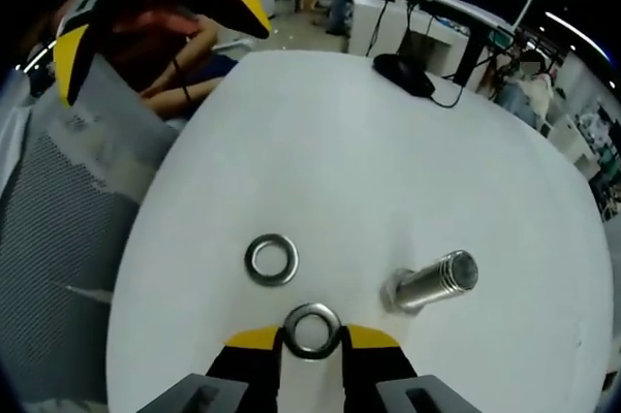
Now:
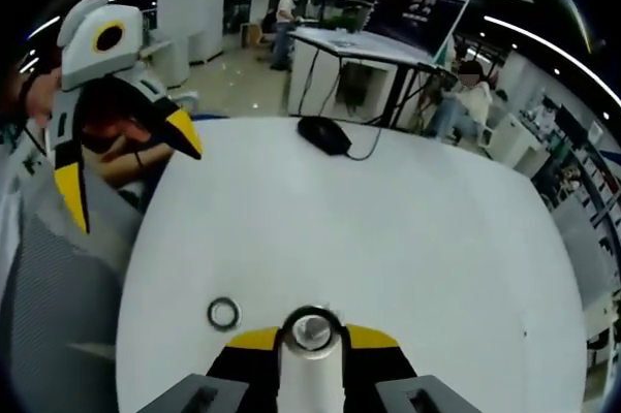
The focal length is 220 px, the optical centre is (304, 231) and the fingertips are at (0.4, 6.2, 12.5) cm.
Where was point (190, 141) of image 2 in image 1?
[256, 17]
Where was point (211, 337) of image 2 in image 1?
[245, 291]
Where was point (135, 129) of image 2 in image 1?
[181, 20]
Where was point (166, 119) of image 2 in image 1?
out of view
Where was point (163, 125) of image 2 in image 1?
out of view
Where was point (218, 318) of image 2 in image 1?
[260, 264]
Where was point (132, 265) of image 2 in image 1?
[153, 191]
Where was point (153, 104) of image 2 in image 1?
out of view
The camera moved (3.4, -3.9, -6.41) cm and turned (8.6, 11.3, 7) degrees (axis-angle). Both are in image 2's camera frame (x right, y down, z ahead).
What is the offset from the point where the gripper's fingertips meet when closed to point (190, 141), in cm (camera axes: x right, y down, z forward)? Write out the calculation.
Match in image 1: (256, 17)
Lens distortion: too large to triangulate
Depth by eye ~ 15.8 cm
Right of the camera ~ -9.7 cm
Down from the camera ~ -7.7 cm
Offset = (right, down, depth) - fingertips = (-9.7, -7.7, 15.8) - (0.4, 6.2, 12.5) = (-10.1, -13.9, 3.3) cm
Is that point where the fingertips would close? no
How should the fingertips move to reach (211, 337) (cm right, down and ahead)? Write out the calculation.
Match in image 1: (245, 291)
Lens distortion: too large to triangulate
Depth by eye ~ 18.5 cm
Right of the camera ~ -9.2 cm
Down from the camera ~ 10.4 cm
Offset = (right, down, depth) - fingertips = (-9.2, 10.4, 18.5) - (0.4, 6.2, 12.5) = (-9.6, 4.2, 6.0) cm
Is that point where the fingertips would close? no
